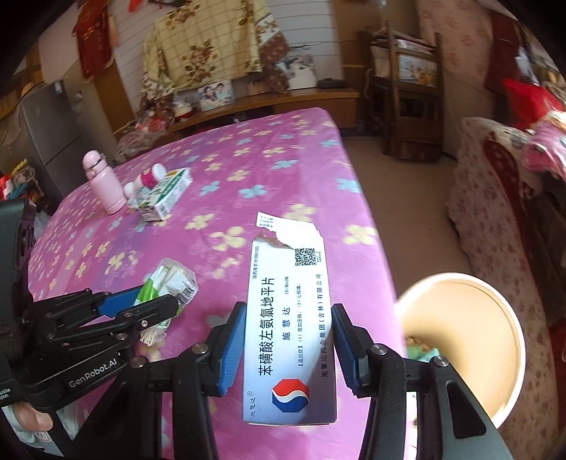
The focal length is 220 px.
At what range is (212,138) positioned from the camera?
580mm

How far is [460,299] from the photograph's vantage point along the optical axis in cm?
26.9

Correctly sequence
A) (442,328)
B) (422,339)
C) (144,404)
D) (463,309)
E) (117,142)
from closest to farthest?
(144,404) < (463,309) < (442,328) < (422,339) < (117,142)

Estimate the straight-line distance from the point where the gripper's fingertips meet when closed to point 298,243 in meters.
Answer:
0.04

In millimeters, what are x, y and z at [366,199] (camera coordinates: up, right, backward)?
(235, 374, -952)

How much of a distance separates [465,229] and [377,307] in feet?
2.53

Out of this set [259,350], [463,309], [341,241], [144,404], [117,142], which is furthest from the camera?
[117,142]

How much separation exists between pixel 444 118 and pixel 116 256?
1.68 meters

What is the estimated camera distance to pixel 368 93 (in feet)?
3.97

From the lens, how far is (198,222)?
0.30 metres

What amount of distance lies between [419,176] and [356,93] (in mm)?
644

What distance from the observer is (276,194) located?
311 millimetres

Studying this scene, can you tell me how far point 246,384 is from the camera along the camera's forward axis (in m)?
0.09

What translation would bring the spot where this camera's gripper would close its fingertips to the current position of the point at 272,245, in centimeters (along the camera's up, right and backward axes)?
(3.9, -1.0, -0.4)

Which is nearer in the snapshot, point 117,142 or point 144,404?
point 144,404

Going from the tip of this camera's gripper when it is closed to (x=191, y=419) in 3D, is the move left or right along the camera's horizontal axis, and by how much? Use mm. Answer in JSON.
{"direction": "left", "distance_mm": 28}

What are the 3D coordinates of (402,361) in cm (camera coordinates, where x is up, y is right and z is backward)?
(-4.2, 4.3, -6.5)

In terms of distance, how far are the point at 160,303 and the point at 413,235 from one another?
88.2cm

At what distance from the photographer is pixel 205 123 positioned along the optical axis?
128.2cm

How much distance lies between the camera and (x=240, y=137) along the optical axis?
52.9 cm

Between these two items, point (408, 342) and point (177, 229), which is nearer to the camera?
point (177, 229)

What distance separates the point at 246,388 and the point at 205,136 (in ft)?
2.42

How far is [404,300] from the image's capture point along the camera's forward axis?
0.26m

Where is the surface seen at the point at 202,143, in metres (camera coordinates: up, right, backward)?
(0.322, -0.258, -0.571)

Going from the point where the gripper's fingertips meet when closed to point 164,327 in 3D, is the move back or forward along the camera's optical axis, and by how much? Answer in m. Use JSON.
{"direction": "forward", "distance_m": 0.020}

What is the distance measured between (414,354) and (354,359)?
410mm

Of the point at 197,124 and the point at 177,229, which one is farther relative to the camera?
the point at 197,124
